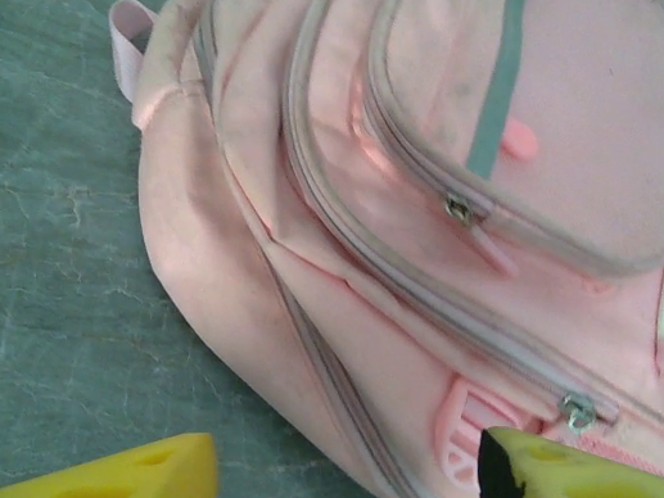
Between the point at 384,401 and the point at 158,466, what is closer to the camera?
the point at 158,466

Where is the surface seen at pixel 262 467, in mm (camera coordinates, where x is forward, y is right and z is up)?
(222, -31, -98)

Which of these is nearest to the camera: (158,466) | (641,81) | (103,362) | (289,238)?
(158,466)

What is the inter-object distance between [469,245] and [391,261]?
32mm

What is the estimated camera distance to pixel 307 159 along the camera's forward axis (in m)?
0.187

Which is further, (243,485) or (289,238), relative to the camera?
(243,485)

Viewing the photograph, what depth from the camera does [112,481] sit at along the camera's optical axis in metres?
0.073

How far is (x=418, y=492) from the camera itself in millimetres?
196

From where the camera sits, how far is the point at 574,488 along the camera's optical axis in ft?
0.223

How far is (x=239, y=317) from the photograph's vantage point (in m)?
0.206

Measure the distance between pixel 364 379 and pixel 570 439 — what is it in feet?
0.273

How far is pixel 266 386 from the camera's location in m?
0.211

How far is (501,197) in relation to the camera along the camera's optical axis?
178 millimetres

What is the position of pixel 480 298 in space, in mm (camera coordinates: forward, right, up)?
(191, 57, -19)

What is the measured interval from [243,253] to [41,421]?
0.339ft

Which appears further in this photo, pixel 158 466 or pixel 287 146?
pixel 287 146

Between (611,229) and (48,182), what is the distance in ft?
0.819

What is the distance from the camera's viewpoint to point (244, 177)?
189 millimetres

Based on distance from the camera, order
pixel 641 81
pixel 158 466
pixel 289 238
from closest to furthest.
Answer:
pixel 158 466 → pixel 289 238 → pixel 641 81

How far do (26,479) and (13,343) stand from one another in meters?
0.054

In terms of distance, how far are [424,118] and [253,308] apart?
0.099 metres

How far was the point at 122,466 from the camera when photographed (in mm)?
77

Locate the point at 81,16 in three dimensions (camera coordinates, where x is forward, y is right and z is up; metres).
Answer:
(0.290, -0.142, 0.132)
